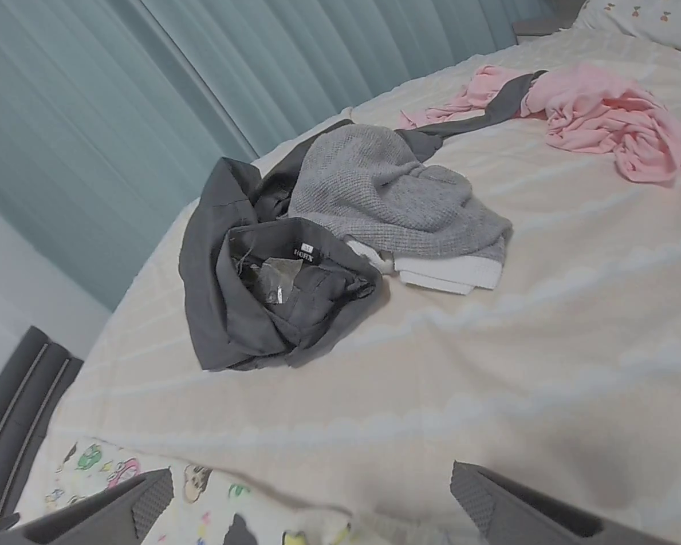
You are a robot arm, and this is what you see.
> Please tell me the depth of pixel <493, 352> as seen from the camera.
0.179 m.
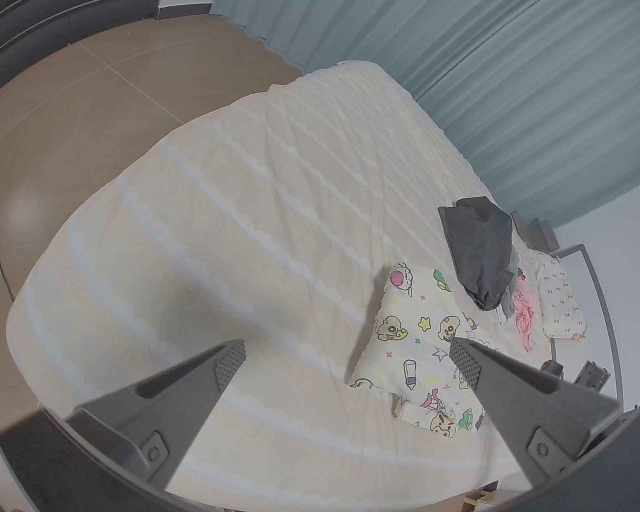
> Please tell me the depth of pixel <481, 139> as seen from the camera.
1.114 m.
